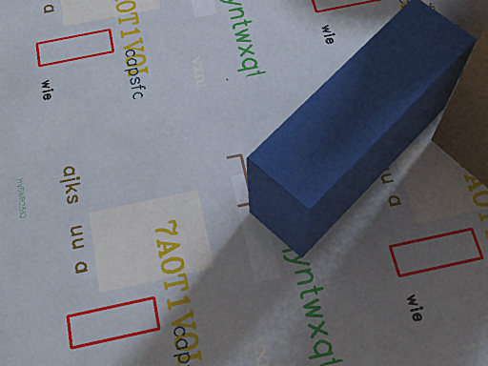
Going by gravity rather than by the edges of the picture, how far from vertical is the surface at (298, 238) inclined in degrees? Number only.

0

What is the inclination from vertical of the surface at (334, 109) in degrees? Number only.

90

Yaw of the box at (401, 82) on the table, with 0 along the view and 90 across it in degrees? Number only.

47

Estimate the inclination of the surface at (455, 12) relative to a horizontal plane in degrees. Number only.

90

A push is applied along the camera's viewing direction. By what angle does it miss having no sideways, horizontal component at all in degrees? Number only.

23

